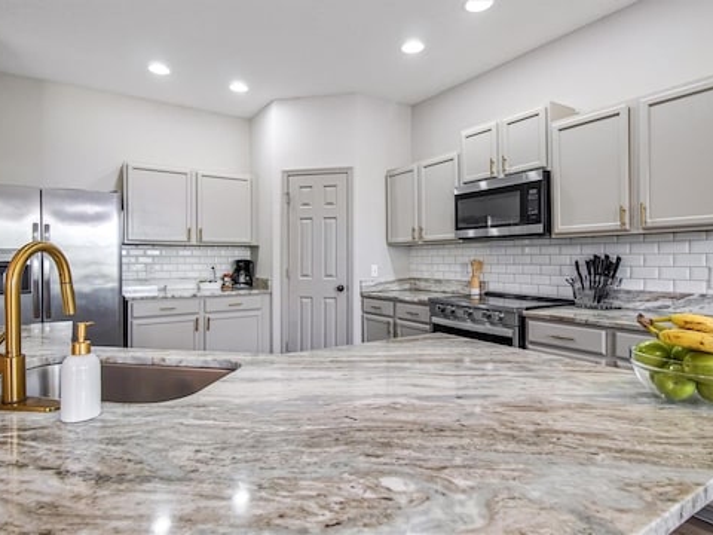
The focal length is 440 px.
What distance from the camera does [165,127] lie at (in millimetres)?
4470

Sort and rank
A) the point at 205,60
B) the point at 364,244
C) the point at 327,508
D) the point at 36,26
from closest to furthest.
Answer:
the point at 327,508
the point at 36,26
the point at 205,60
the point at 364,244

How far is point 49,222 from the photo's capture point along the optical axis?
3.21 m

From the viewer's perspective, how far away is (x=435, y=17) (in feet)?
9.73

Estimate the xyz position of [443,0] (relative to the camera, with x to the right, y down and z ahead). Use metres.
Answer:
(0.54, -1.68, 2.79)

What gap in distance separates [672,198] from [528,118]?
107 cm

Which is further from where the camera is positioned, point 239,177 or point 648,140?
point 239,177

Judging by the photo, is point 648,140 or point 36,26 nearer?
point 648,140

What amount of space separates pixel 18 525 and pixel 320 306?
12.4 feet

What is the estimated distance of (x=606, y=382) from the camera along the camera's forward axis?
114 centimetres

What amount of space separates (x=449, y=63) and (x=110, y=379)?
3422 mm

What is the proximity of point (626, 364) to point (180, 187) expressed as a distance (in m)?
3.83

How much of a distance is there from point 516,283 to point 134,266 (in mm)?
3553

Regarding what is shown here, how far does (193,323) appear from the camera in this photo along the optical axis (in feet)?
12.9

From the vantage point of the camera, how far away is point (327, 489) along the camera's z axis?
0.61m

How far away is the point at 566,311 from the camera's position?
8.90 ft

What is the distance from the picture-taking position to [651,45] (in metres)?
2.79

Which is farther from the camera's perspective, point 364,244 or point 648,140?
point 364,244

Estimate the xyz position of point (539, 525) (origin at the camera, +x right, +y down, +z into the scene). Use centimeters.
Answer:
(22, 31, 53)

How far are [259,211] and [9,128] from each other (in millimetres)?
2276

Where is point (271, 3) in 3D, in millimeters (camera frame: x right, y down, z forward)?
(-552, -1692, 2791)

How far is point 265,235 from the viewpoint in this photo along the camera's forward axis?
449 cm

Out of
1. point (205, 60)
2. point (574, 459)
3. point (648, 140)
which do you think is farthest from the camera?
point (205, 60)
